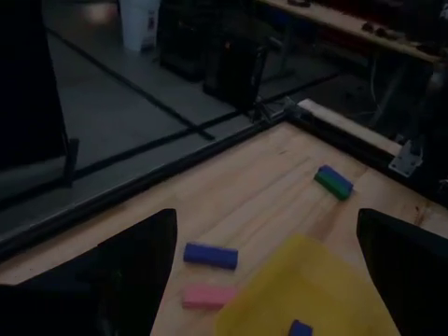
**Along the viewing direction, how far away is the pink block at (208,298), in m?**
0.38m

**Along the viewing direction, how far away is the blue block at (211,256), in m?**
0.43m

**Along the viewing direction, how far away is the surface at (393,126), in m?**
2.88m

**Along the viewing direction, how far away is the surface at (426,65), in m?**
2.46m

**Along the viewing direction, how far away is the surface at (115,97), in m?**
2.56m

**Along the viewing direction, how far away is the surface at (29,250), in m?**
0.41m

